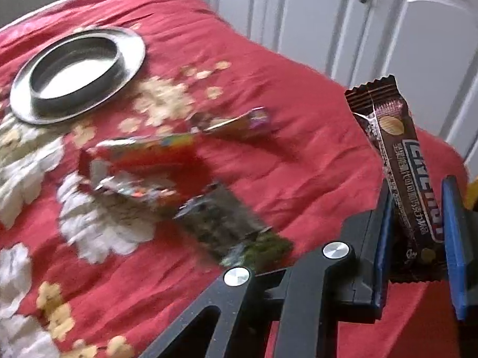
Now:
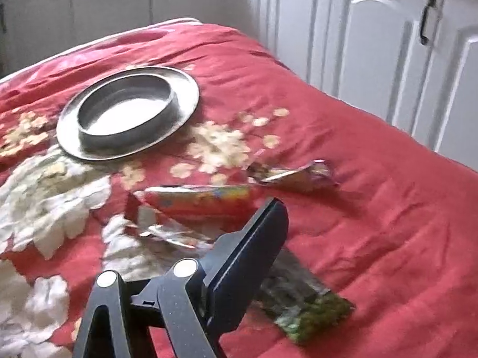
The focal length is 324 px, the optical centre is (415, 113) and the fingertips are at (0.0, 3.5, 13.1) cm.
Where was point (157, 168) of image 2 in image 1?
[106, 125]
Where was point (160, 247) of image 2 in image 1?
[112, 200]
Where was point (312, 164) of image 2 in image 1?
[252, 111]
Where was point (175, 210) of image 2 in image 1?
[125, 162]
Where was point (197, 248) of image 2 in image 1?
[146, 195]
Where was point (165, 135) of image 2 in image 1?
[113, 92]
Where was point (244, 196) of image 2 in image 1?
[189, 144]
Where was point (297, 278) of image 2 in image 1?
[240, 218]
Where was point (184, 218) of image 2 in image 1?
[134, 168]
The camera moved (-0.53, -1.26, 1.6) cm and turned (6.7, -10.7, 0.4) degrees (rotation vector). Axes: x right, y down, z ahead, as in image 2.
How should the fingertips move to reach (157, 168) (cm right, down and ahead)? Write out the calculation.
Same point in image 1: (106, 125)
Lens distortion: too large to triangulate
Estimated depth: about 22.0 cm
Right of the camera: about -23.3 cm
Down from the camera: about 5.0 cm
From the fingertips = (right, down, depth) - fingertips = (-23.3, 5.0, 22.0) - (0.0, 3.5, 13.1) = (-23.3, 1.5, 8.9) cm
Between the fingers? no
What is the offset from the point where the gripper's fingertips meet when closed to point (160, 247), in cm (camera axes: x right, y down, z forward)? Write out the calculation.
Same point in image 1: (112, 200)
Lens distortion: too large to triangulate
Estimated depth: about 16.4 cm
Right of the camera: about -18.4 cm
Down from the camera: about 9.7 cm
From the fingertips = (right, down, depth) - fingertips = (-18.4, 9.7, 16.4) - (0.0, 3.5, 13.1) = (-18.4, 6.2, 3.3) cm
Between the fingers? no
